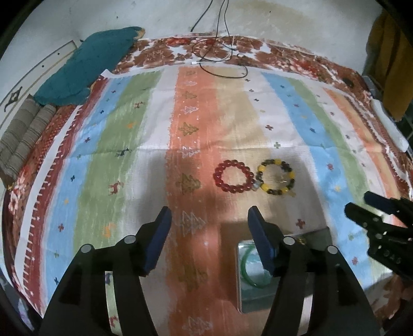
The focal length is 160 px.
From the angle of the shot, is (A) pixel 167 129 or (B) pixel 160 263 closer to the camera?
(B) pixel 160 263

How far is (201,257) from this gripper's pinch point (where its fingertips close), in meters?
0.11

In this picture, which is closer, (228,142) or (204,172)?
(204,172)

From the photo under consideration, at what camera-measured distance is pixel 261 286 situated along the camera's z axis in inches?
7.03

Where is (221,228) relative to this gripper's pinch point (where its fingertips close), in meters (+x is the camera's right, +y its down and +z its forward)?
(0.018, 0.052, 0.098)

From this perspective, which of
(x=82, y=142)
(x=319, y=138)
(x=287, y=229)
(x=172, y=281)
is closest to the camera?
(x=172, y=281)

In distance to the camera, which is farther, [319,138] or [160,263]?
[319,138]

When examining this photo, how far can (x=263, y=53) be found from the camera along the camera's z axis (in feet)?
2.00

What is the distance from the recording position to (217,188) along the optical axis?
26.4 cm

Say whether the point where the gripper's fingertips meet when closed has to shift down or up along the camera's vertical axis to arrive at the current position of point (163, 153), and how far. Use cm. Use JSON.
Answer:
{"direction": "up", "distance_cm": 6.8}

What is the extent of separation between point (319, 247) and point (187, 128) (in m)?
0.33

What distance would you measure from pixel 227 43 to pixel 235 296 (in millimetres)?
946

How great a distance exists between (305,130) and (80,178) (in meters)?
0.55

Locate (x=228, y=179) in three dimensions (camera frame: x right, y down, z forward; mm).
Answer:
(33, 16, 274)

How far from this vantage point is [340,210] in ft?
0.79

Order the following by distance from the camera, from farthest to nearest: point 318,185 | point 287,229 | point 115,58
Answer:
1. point 115,58
2. point 318,185
3. point 287,229

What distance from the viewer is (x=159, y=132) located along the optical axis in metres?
0.32

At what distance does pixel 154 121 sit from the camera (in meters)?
0.34

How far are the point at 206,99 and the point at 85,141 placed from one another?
1.116 ft

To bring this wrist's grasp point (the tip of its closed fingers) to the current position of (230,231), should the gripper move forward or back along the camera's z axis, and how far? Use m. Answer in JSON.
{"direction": "forward", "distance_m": 0.096}

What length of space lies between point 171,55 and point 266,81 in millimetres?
430

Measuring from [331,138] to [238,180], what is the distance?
32.7cm

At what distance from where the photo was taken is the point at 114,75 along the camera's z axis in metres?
0.49

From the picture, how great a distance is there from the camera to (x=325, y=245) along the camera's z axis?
16.0cm

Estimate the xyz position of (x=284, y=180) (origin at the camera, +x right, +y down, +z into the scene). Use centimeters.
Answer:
(14.4, 1.9, 27.9)

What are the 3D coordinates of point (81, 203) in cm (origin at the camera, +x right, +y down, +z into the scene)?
(-24.6, 6.3, 23.0)

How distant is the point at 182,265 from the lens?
191 mm
